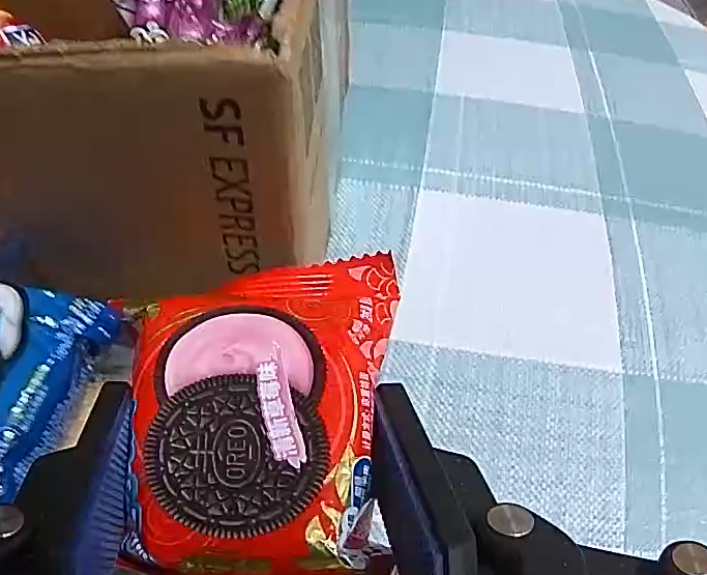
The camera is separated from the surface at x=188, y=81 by 13.1 cm.
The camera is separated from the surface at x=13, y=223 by 17.4 cm.
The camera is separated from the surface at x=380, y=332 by 13.1 cm.
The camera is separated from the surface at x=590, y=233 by 26.1 cm.
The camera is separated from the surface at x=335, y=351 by 12.4 cm.
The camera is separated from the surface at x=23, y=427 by 14.9 cm.
